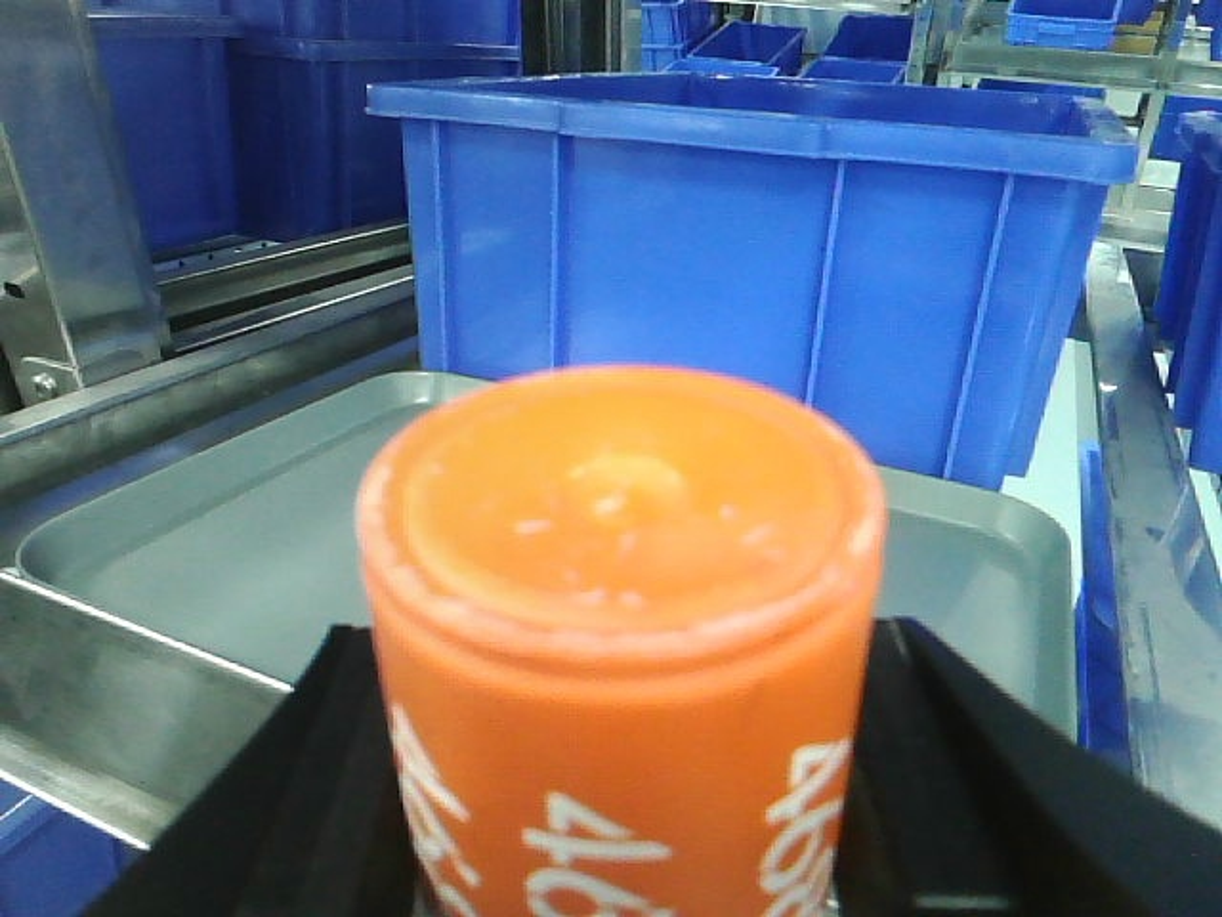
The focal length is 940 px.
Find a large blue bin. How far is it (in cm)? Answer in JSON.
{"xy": [764, 251], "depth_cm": 43.7}
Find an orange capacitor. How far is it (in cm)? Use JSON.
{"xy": [621, 554], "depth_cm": 7.7}
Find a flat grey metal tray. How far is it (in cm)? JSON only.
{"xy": [193, 554], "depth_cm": 37.4}
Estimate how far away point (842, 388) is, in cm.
44.8
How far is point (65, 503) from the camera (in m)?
0.410
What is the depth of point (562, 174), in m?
0.462
